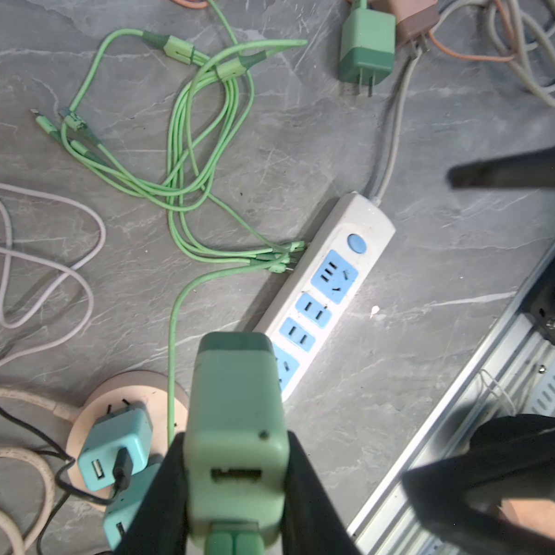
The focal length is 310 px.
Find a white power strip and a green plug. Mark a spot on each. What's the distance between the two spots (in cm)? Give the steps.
White power strip: at (309, 305), depth: about 26.9 cm
Green plug: at (368, 29), depth: about 26.4 cm
Gap in the image plane: about 22.5 cm
Depth gap = 26.9 - 26.4 = 0.5 cm
Straight-line distance = sqrt(gap in the image plane^2 + depth gap^2) = sqrt(22.5^2 + 0.5^2) = 22.5 cm
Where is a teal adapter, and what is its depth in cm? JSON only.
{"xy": [121, 430], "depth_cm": 20.9}
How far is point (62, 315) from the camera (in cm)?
25.8
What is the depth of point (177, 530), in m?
0.065
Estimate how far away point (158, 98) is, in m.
0.262
